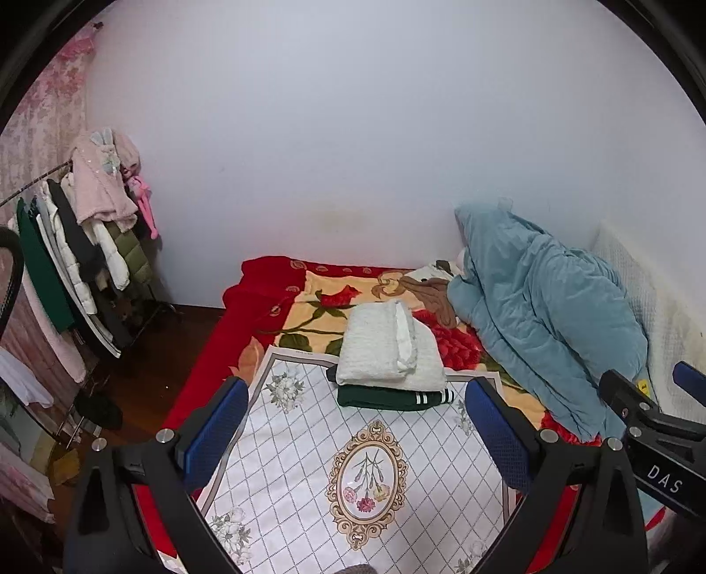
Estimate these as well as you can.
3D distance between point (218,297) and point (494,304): 1.561 m.
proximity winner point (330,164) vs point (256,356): Point (256,356).
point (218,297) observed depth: 1.605 m.
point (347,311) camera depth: 1.107 m.
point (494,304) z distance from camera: 0.896 m.
